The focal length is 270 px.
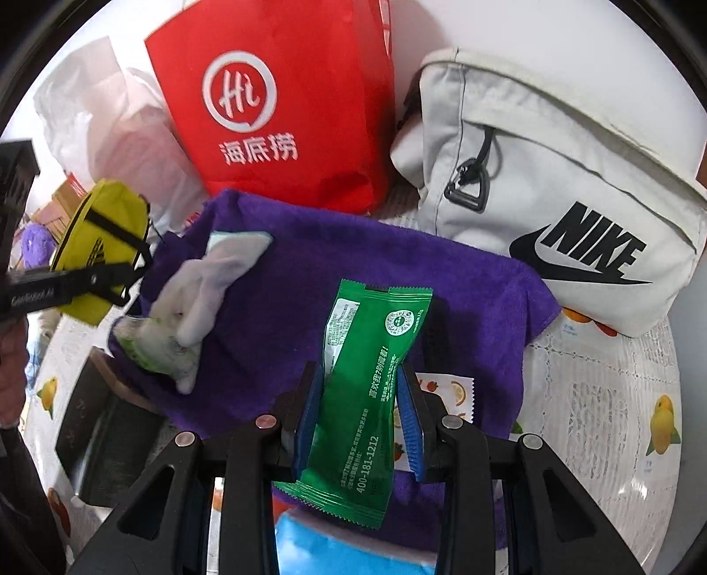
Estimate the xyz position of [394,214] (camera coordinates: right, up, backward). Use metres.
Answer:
(0.038, 0.095, -0.286)

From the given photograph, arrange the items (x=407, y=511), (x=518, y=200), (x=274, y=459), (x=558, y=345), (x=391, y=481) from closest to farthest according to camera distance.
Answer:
1. (x=274, y=459)
2. (x=391, y=481)
3. (x=407, y=511)
4. (x=518, y=200)
5. (x=558, y=345)

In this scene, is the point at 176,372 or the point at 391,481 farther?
the point at 176,372

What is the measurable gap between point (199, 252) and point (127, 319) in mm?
120

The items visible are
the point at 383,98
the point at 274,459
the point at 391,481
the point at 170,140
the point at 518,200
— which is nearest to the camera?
the point at 274,459

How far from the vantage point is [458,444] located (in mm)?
66

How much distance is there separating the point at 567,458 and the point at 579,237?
0.532ft

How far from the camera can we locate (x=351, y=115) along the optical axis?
182 mm

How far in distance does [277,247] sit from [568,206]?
0.257 metres

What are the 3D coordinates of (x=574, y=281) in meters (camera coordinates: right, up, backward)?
(0.171, 0.015, -0.166)

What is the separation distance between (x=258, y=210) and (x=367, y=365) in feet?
0.702

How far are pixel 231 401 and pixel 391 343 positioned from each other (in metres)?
0.132

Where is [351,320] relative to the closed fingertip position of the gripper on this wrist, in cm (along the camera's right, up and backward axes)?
(-0.5, 2.6, -1.2)

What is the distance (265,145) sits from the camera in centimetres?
21.8

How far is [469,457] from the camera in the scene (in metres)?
0.060

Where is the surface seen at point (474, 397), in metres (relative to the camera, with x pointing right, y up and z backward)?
(0.075, -0.063, -0.158)

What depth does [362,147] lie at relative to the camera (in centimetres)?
20.7

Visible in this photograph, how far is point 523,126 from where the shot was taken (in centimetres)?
13.1

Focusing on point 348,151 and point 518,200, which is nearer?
point 518,200

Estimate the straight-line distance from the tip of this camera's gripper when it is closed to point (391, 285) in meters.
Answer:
0.110

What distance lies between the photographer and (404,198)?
0.294m

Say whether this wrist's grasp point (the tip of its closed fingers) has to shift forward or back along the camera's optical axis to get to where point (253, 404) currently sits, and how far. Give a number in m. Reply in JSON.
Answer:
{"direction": "forward", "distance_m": 0.046}

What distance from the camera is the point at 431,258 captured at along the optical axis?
214mm

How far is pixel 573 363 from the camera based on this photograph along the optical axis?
171mm

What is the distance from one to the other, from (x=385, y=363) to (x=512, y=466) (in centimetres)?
7.4

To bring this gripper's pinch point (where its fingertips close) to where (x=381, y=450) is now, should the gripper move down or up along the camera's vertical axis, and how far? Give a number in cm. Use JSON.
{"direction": "down", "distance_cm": 2.5}
